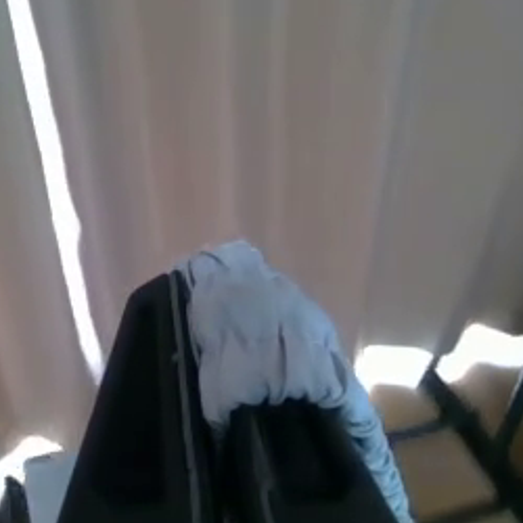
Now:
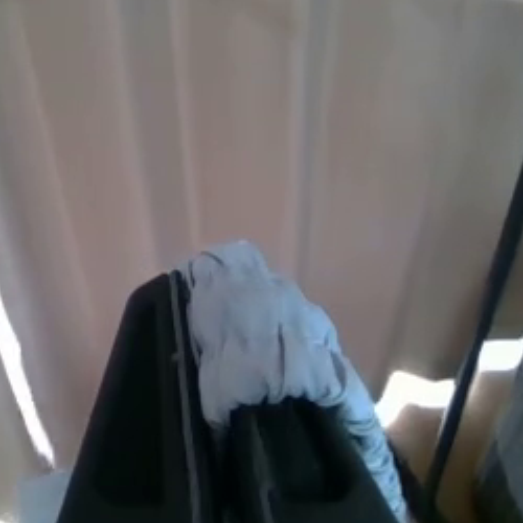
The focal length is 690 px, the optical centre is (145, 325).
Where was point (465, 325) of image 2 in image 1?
out of view
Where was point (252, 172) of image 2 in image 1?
[350, 53]
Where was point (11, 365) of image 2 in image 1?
[72, 251]
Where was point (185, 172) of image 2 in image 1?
[277, 48]
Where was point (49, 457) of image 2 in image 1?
[100, 366]
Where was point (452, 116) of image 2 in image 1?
out of view
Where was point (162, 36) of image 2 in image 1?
out of view
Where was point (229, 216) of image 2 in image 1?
[318, 105]
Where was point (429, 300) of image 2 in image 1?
[520, 237]
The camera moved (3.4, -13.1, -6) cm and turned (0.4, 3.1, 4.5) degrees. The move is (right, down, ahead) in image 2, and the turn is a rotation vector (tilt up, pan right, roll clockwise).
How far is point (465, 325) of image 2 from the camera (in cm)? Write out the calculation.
Same point in image 1: out of view, so can't triangulate
Depth ≈ 123.1 cm
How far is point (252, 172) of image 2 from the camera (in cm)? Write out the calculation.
Same point in image 1: (350, 53)
Lens distortion: small
Without the rotation = (350, 53) rotated by (-0.4, -3.1, -4.5) degrees = (288, 49)
Shift in y = 49 - 172 = -123 px
Pixels from centre = 49 - 325 = -276 px
Depth = (focal length * move down - pixels from centre * move ahead) / shift = (690 * (-13.1) - (-276) * (-6)) / (-123) = (-9039 - 1656) / (-123) = -10695 / (-123) = 87.0 cm
